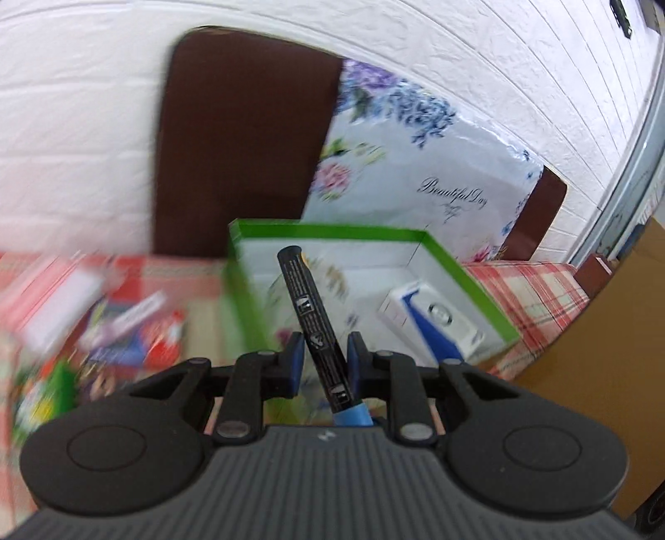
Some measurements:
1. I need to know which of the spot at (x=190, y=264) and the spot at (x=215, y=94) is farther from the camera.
the spot at (x=190, y=264)
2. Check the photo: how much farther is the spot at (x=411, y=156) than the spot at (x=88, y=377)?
about 0.186 metres
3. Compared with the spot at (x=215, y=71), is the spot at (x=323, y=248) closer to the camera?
no
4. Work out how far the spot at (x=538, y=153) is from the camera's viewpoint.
about 0.483 metres
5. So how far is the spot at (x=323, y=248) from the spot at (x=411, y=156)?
about 0.158 metres
